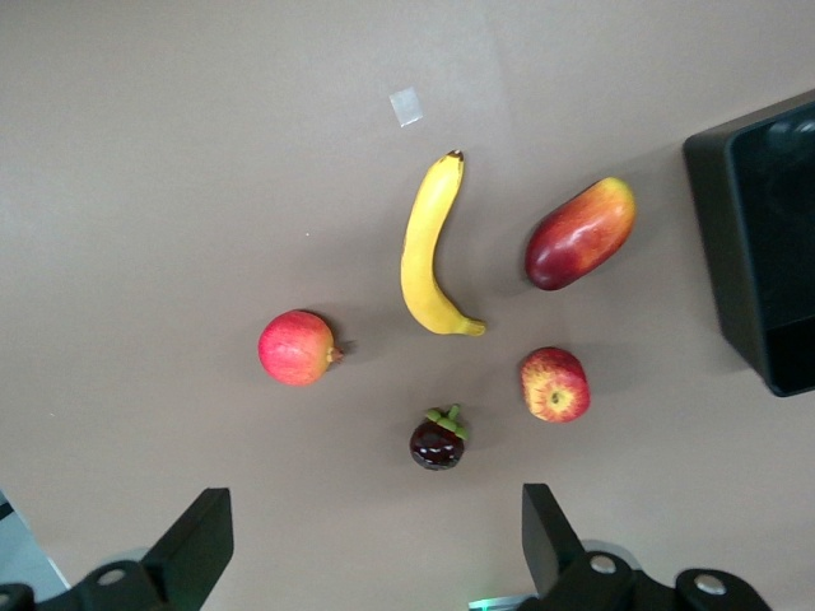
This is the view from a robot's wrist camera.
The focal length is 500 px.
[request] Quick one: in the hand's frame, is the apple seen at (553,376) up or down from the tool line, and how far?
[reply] The TCP, moving up or down in the tool frame to center on the apple seen at (553,376), needs to go 30 mm down.
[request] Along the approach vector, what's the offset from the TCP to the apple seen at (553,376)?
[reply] 318 mm forward.
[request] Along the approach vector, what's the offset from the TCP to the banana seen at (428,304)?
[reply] 343 mm forward.
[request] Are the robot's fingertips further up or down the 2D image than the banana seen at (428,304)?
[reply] In the 2D image, the robot's fingertips appear further down.
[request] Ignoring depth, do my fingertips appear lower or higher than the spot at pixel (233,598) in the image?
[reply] In the image, the fingertips appear higher than the spot at pixel (233,598).
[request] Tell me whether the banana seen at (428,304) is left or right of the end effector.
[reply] Going by the photo, right.
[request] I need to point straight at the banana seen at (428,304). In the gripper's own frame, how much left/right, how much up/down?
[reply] It's 27 mm right and 39 mm up in the gripper's frame.
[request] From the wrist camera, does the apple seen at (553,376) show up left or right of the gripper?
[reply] The apple seen at (553,376)? right.
